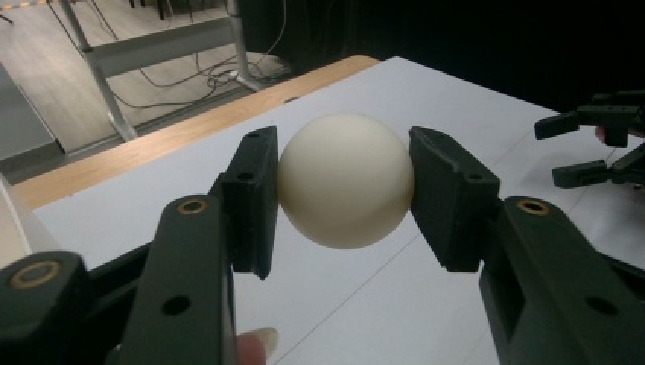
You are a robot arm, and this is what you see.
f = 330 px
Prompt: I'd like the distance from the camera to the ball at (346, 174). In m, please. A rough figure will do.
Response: 0.10 m from the camera.

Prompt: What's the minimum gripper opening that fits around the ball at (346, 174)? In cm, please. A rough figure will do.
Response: I'd say 4 cm.

